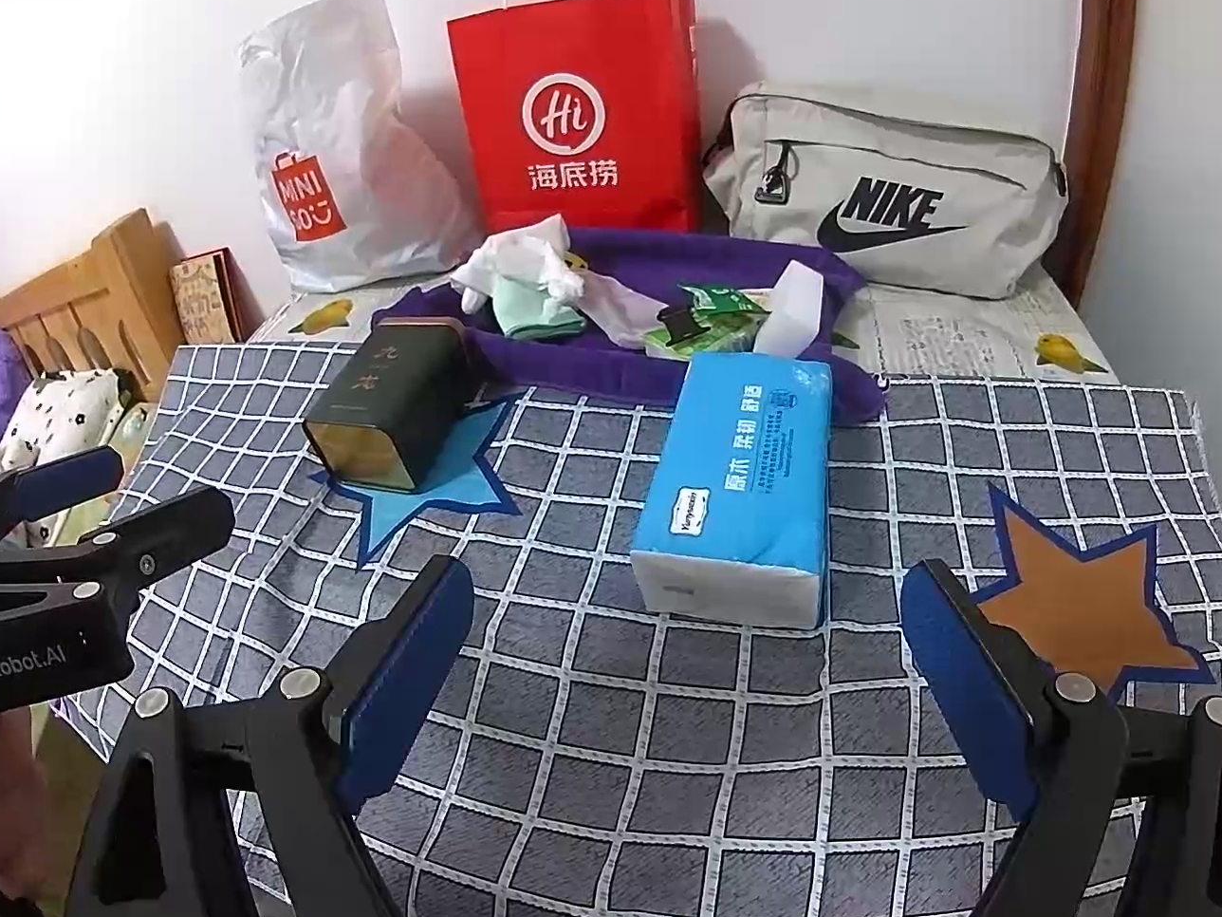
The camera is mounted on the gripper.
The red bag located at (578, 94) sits 19.5 in from the camera.
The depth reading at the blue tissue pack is 10.1 in.
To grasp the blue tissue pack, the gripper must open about 3.4 in.
